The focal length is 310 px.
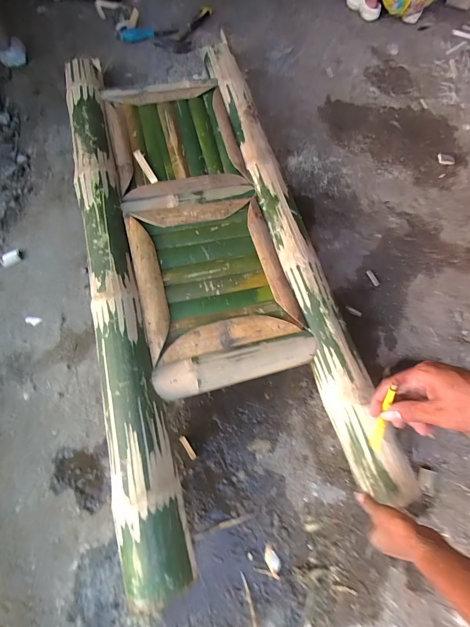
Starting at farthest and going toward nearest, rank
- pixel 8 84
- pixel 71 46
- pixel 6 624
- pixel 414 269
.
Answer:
pixel 71 46, pixel 8 84, pixel 414 269, pixel 6 624

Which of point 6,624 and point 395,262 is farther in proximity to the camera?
point 395,262

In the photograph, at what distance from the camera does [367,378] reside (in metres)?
0.615

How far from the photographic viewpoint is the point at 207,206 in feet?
2.372

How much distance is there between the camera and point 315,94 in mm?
1053

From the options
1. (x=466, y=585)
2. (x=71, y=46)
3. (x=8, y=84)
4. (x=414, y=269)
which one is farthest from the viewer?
(x=71, y=46)

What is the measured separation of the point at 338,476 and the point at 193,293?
0.485 metres

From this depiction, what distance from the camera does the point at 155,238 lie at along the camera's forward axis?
0.693 metres

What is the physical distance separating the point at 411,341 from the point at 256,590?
61.9 centimetres

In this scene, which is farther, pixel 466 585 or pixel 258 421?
pixel 258 421

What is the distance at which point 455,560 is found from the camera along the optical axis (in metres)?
0.338

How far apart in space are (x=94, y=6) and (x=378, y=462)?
1.774 meters

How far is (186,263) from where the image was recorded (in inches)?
26.82

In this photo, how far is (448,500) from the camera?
63.1 centimetres

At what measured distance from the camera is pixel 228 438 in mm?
664

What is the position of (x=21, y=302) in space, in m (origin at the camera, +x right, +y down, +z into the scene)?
(-0.523, -0.028, 0.756)

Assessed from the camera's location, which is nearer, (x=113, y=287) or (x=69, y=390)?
(x=113, y=287)

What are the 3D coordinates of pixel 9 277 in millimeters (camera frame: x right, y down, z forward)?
(-570, -91, 779)

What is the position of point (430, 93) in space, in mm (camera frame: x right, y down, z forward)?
(705, -792, 1111)

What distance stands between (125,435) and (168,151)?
26.80 inches

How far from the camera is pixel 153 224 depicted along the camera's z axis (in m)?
0.698

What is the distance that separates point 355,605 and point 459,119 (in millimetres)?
1438

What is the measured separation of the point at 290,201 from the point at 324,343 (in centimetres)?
35.4
